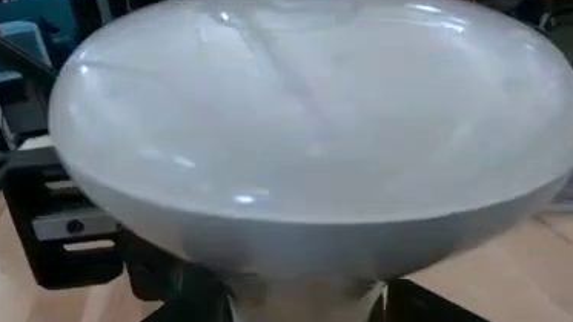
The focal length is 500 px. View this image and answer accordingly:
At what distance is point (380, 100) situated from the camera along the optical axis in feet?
0.255

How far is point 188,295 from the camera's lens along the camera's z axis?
89mm

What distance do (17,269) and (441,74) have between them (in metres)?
0.430

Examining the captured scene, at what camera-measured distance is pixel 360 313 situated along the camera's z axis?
0.339ft

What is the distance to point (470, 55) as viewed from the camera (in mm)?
85

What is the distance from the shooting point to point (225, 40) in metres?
0.089

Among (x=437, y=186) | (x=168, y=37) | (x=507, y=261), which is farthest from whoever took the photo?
(x=507, y=261)

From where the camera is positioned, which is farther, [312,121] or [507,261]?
[507,261]

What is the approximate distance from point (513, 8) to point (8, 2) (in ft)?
9.205

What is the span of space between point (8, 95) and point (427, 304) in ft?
8.647

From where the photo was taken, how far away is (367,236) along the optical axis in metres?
0.067

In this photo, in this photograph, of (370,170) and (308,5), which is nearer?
(370,170)

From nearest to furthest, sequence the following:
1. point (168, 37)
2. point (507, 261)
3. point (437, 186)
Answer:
point (437, 186) → point (168, 37) → point (507, 261)

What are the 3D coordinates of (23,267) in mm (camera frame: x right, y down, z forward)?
(-227, 92, 411)

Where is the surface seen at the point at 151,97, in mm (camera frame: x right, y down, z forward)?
(-22, -10, 80)

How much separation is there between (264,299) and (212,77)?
43 millimetres

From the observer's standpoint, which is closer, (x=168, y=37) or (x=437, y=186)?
(x=437, y=186)

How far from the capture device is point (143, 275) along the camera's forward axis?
0.577 feet

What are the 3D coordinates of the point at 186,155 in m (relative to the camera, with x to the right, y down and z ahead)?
(-0.015, -0.001, 0.072)

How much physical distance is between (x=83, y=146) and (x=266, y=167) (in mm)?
30

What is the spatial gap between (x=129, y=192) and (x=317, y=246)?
0.091ft

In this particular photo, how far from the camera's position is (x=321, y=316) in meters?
0.097

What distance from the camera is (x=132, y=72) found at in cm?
8.4
